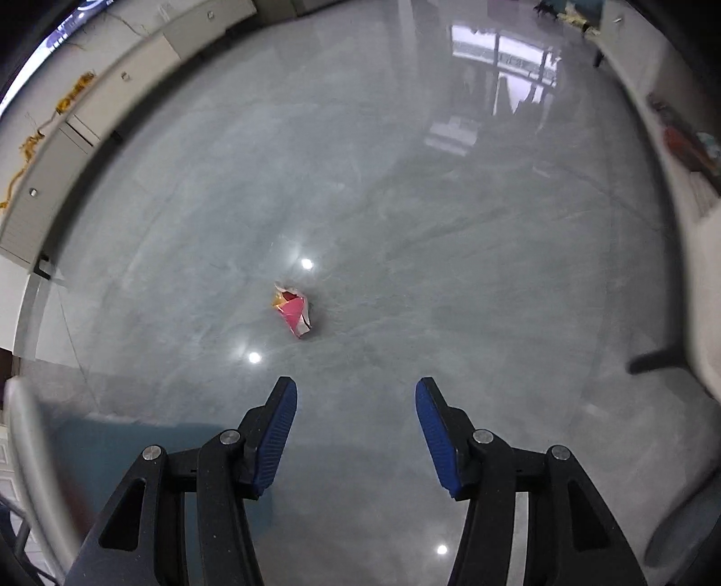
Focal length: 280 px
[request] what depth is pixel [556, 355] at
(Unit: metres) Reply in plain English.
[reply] It's about 0.252 m away.
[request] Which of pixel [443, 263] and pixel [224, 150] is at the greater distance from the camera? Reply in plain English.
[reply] It would be pixel [224, 150].
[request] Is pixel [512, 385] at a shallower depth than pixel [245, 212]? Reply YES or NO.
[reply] YES
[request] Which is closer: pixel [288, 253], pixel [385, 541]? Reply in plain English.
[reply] Pixel [385, 541] is nearer the lens.
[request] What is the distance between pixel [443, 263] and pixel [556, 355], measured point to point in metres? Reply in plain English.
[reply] Around 0.173 m.
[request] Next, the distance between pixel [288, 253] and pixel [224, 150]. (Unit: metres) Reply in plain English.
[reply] About 0.351 m, straight-line.
